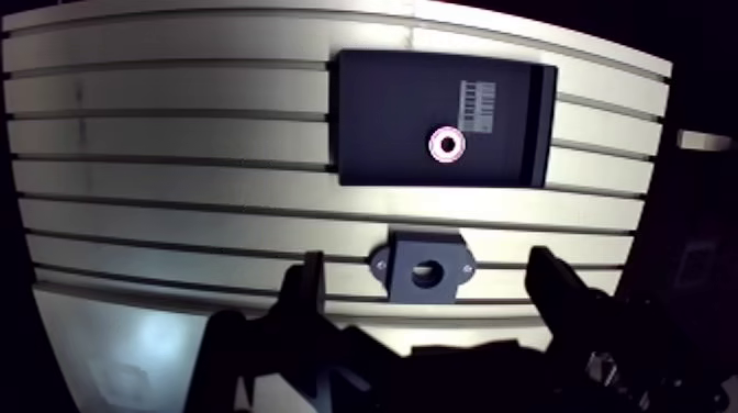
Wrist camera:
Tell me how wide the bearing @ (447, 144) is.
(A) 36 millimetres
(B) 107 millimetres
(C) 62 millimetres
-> A
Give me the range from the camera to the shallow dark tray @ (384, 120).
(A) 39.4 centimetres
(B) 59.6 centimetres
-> A
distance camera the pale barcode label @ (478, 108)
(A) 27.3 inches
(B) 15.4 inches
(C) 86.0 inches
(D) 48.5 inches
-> B
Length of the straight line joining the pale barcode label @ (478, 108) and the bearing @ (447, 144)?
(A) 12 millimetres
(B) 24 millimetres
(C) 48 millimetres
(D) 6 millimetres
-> C
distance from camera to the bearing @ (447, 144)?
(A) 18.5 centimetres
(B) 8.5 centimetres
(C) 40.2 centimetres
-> C
